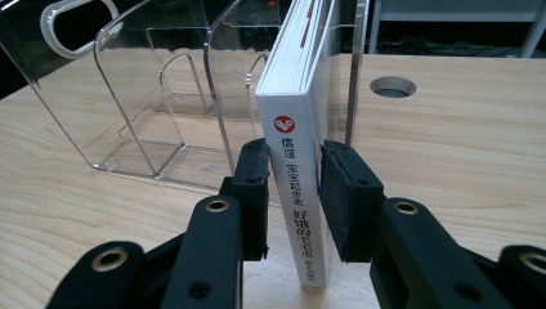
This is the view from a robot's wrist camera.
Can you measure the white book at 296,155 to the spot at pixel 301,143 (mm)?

Around 5 mm

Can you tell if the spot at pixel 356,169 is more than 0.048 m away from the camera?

Yes

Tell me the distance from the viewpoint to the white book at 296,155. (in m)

Around 0.094 m

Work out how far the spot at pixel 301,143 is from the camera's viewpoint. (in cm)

Around 9.1 cm

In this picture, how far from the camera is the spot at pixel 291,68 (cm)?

Around 9.0 cm

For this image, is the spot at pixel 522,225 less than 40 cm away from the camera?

Yes

